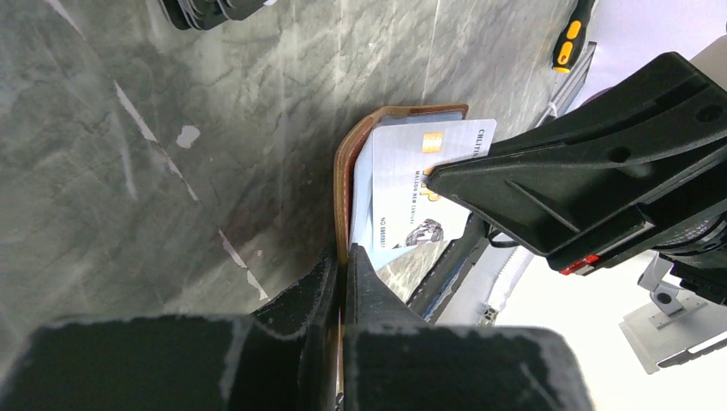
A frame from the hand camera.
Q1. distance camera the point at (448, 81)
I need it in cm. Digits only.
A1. 22.8

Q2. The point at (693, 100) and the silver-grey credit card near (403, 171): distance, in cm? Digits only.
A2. 12.2

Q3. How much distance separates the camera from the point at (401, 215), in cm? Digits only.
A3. 19.2

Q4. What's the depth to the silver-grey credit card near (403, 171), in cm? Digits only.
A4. 17.3

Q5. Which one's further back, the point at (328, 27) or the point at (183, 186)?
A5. point at (328, 27)

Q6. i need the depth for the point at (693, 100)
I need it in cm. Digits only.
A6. 15.0

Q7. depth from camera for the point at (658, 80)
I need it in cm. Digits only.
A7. 16.3

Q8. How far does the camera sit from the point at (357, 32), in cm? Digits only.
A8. 14.8

